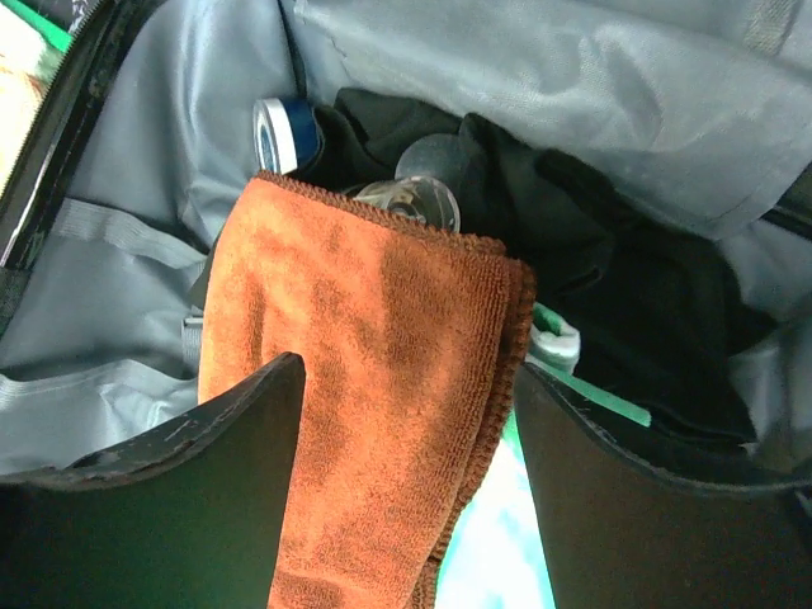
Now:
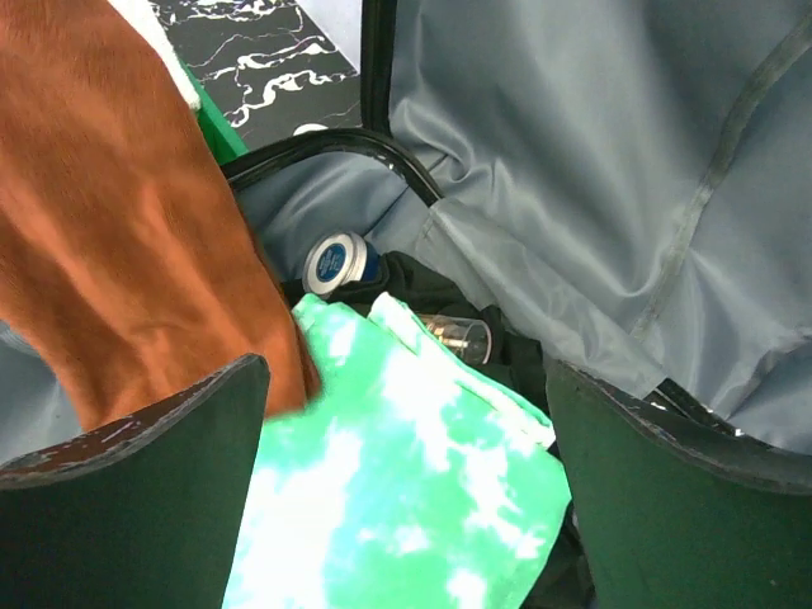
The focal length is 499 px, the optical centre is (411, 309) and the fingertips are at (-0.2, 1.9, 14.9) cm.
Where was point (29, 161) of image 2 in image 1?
out of view
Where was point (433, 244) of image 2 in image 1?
[354, 57]
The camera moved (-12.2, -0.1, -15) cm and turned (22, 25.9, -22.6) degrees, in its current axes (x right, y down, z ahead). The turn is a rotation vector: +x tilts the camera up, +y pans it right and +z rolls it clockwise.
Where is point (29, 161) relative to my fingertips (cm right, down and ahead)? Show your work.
In image 1: out of view, so can't triangulate
Depth by eye ≈ 23.1 cm
Right of the camera ≈ -17.9 cm
Down from the camera ≈ -7.0 cm
Offset = (right, down, depth) − fingertips = (-17.9, -7.0, 23.1) − (-0.2, 1.9, 14.9) = (-17.7, -8.9, 8.2) cm
Would closing now pinch that exact spot? no
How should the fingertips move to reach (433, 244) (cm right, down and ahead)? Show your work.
In image 1: (354, 57)
Lens distortion: small
Corrected for the turn = (354, 57) rotated by (-22, -25.9, 22.6) degrees = (194, 203)
Shift in x = 194 − 433 = -239 px
Pixels from centre = 194 − 411 = -217 px
Depth = (focal length × move right − pixels from centre × move ahead) / shift = (499 × (-12.2) − (-217) × (-15)) / (-239) = (-6087.8 − 3255) / (-239) = -9342.8 / (-239) = 39.1 cm
Right of the camera = (x − centre x) × depth / focal length = (433 − 411) × 39.1 / 499 = 1.7 cm
Down from the camera = (y − centre y) × depth / focal length = (244 − 309) × 39.1 / 499 = -5.1 cm
Offset = (right, down, depth) − fingertips = (1.7, -5.1, 39.1) − (-0.2, 1.9, 14.9) = (1.9, -7.0, 24.2) cm
Would closing now pinch that exact spot? no
